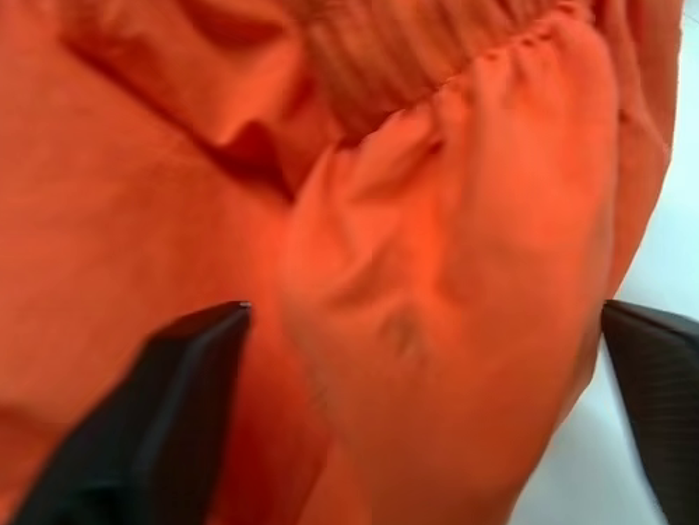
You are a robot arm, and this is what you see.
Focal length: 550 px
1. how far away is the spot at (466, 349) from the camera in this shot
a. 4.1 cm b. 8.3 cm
b
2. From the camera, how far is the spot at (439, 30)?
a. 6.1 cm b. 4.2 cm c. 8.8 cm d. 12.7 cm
c
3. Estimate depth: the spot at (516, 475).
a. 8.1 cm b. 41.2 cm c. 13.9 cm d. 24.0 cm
a
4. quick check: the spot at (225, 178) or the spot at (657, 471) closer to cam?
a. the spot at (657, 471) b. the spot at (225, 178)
a
